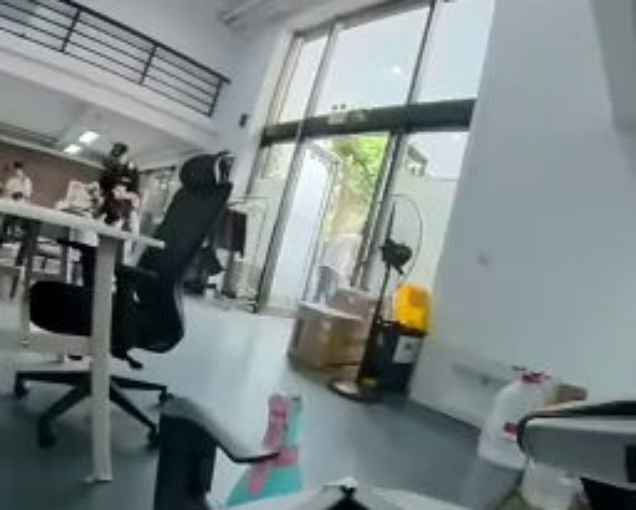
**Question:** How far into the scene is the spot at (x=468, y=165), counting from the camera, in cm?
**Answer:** Somewhere near 297.2 centimetres.

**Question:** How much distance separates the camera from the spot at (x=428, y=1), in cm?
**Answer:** Estimated at 407.4 centimetres.

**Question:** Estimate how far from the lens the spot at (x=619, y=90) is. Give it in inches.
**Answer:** 73.3 inches.

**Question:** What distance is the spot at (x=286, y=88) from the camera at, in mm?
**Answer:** I'd say 5644 millimetres.

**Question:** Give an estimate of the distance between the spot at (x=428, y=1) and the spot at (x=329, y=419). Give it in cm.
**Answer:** It's about 468.2 centimetres.

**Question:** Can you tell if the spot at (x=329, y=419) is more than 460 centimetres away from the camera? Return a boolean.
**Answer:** False

